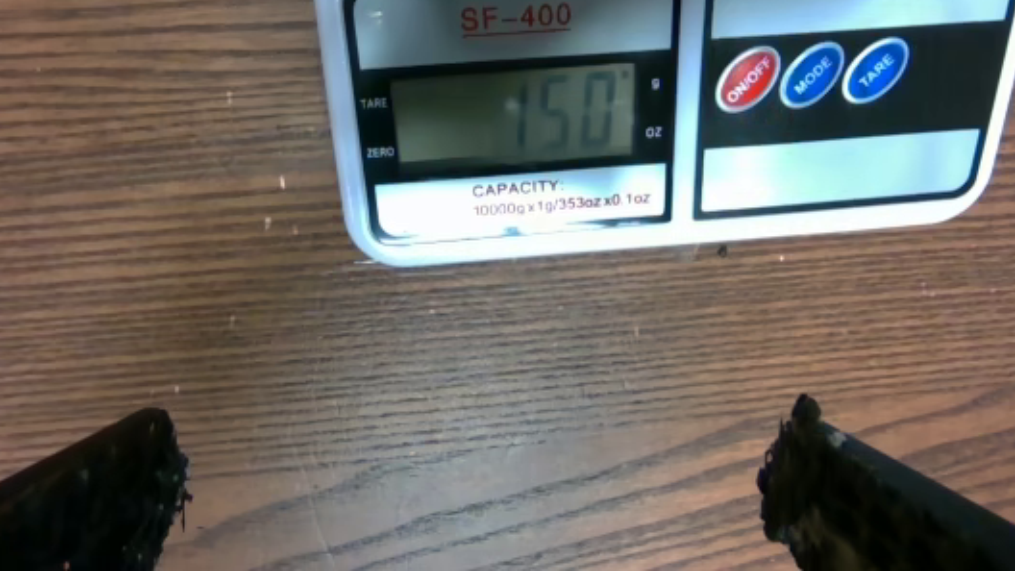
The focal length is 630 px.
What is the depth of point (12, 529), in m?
0.064
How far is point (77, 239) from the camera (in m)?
0.152
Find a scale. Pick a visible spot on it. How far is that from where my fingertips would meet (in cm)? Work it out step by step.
Where the fingertips would meet: pixel (482, 447), depth ≈ 9.5 cm
Scale: pixel (625, 79), depth ≈ 13.3 cm
Ahead = object depth - fingertip depth = 13.3 - 9.5 = 3.8 cm
Right of the fingertips ≈ 3.0 cm
Down from the fingertips ≈ -6.5 cm
Straight-line distance = sqrt(ahead^2 + right^2 + down^2) = sqrt(3.8^2 + 3.0^2 + (-6.5)^2) = 8.1 cm
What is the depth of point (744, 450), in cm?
17.8
